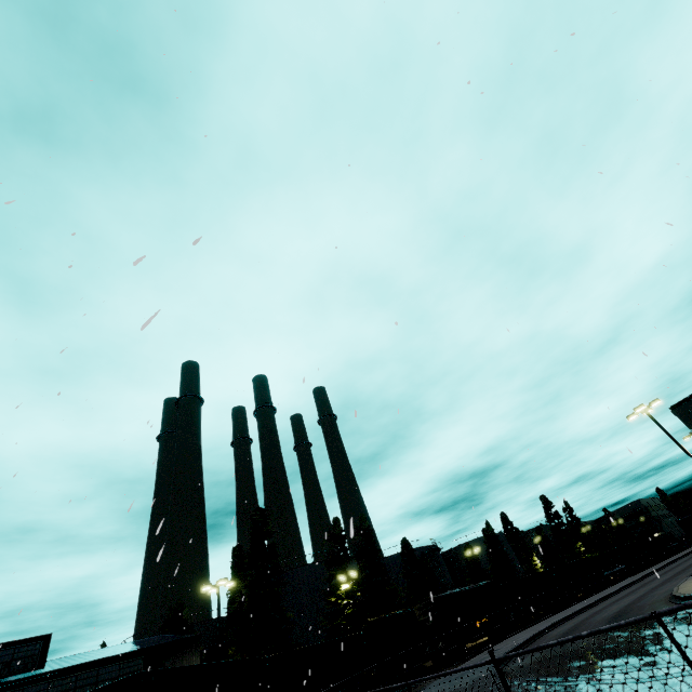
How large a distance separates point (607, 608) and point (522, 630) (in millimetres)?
11708

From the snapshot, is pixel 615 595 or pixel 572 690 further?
pixel 615 595

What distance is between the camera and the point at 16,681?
2138 cm

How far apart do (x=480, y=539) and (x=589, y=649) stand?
198 feet

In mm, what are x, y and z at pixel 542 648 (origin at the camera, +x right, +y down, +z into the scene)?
(1936, 2982, 3414)

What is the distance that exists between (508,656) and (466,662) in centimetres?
3487

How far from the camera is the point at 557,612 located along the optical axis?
42906 mm

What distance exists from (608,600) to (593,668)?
32.2m

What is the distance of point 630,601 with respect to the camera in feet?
91.0

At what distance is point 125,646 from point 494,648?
3225 centimetres

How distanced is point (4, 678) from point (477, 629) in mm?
37590

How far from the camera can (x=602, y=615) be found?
2650 centimetres

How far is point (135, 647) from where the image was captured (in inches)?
1075

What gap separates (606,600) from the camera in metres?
37.0

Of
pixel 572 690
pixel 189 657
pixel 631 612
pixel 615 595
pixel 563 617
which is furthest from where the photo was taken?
pixel 615 595

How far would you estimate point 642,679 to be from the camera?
893 cm

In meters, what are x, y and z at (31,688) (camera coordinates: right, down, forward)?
(-19.69, 21.45, 21.69)

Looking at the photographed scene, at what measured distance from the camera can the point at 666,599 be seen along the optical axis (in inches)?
888

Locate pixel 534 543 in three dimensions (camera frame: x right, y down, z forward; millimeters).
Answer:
(43557, 45554, 79875)

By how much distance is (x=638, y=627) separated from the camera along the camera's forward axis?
17.5 metres

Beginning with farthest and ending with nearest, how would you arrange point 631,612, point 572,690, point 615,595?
1. point 615,595
2. point 631,612
3. point 572,690
